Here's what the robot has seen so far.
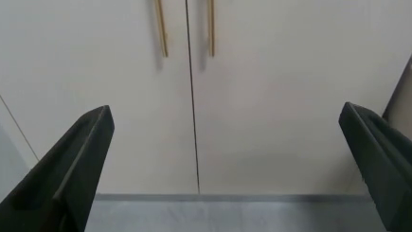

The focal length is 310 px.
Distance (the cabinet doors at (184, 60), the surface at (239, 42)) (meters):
0.107
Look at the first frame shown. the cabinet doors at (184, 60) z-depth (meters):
0.584
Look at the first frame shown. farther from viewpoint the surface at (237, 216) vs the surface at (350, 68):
surface at (237, 216)
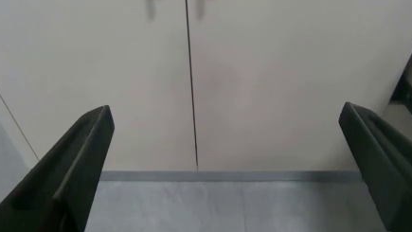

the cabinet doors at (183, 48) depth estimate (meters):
0.573
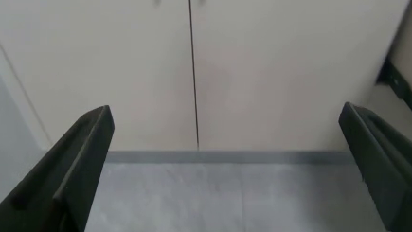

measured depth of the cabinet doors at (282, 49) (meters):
0.655
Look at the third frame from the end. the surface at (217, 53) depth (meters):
0.573
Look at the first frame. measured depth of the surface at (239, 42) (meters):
0.558
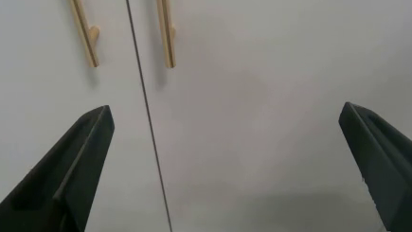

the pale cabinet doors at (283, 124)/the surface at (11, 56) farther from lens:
pale cabinet doors at (283, 124)
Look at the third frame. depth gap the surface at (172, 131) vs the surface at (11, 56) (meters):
0.154
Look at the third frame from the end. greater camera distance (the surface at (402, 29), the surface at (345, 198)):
surface at (345, 198)
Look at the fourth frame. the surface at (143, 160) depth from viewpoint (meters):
0.451
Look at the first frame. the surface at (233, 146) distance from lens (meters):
0.748
